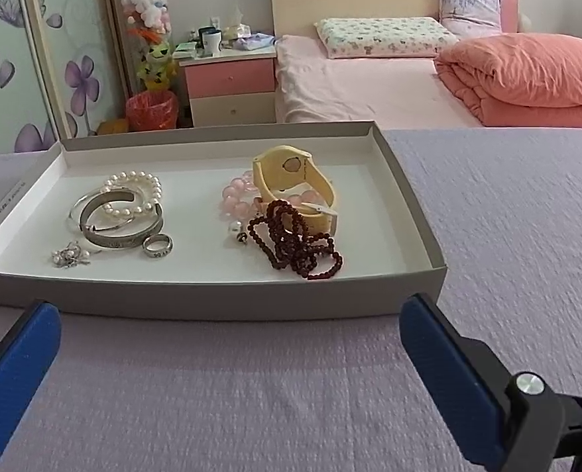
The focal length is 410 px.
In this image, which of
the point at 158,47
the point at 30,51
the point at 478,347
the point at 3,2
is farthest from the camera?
the point at 158,47

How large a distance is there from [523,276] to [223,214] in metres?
0.232

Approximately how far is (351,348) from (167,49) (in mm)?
2033

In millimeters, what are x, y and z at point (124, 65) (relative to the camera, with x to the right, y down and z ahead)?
(-928, -957, 2030)

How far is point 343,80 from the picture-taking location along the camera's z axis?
1459 millimetres

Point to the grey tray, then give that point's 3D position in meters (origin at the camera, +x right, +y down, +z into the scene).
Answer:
(206, 300), at (-0.046, 0.036, 0.220)

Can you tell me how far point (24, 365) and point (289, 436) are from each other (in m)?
0.135

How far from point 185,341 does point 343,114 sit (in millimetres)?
1099

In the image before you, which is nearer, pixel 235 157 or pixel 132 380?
pixel 132 380

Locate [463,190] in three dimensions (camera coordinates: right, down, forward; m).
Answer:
(0.153, -0.036, 0.338)

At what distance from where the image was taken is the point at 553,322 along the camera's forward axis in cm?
21.9

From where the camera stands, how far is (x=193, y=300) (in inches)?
8.65

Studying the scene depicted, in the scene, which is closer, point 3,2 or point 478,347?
point 478,347

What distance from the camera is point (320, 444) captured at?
0.579ft

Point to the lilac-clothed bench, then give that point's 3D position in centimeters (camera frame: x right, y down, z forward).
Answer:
(564, 283), at (19.6, 4.0, 24.4)

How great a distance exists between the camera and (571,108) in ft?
3.407

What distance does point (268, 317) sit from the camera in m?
0.230

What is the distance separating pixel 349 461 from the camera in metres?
0.169

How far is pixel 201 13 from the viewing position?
6.297 ft
